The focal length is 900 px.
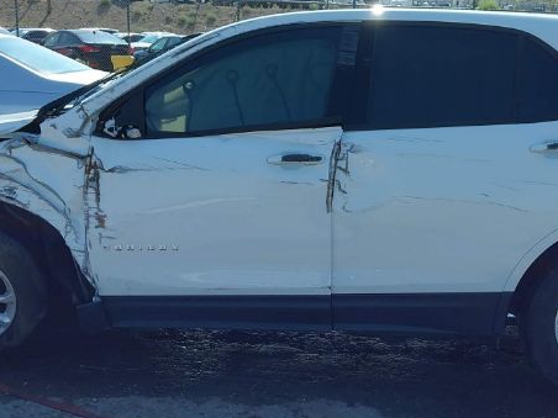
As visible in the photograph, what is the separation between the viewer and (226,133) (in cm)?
455

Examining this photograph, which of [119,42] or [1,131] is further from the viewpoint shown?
[119,42]

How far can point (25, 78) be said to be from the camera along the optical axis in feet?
26.1

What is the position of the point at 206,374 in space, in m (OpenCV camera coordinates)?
(-0.40, 0.91, 4.93)

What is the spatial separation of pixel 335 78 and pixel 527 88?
0.97 m

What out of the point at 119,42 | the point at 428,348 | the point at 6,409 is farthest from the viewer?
the point at 119,42

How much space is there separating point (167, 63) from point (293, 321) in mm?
1466

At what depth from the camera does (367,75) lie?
4.58 m

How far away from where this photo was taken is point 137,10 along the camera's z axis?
47526 millimetres

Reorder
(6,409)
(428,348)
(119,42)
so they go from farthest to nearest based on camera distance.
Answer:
1. (119,42)
2. (428,348)
3. (6,409)

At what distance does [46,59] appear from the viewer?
855 cm

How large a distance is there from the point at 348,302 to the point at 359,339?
1.04 metres

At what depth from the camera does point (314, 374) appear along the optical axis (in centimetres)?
496

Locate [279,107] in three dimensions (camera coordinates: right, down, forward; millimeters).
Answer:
(4, -509, 4567)

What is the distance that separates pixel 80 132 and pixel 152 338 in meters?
1.46

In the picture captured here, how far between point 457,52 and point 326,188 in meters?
0.98

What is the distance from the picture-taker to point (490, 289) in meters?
4.53

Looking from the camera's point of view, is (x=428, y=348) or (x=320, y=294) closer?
(x=320, y=294)

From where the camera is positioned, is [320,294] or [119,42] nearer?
[320,294]

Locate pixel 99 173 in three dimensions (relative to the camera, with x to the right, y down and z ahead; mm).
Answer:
(-908, -179, 4587)

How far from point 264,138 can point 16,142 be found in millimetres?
1302

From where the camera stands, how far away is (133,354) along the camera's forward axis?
519cm

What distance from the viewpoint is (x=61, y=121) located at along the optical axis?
15.3 feet
